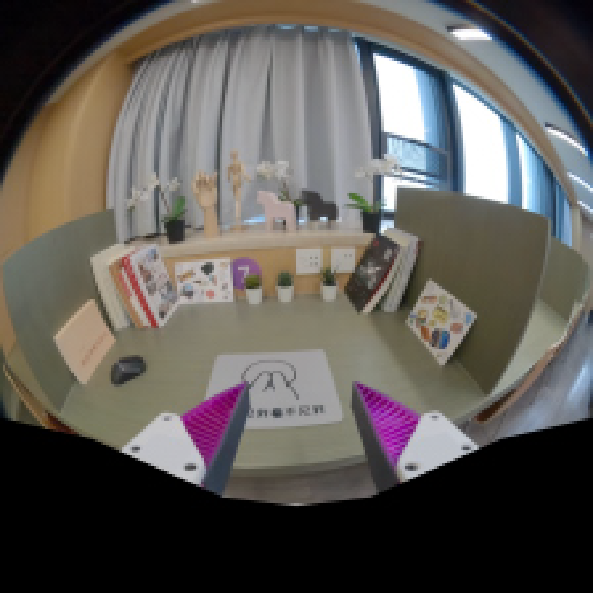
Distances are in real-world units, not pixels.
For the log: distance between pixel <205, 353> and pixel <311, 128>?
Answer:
The actual distance between pixel <205, 353> and pixel <311, 128> is close to 1049 millimeters.
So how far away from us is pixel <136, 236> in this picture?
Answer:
From where the picture was taken, pixel <136, 236> is about 961 millimeters away.
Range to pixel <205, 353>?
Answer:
The distance from the camera to pixel <205, 353> is 526 millimeters.
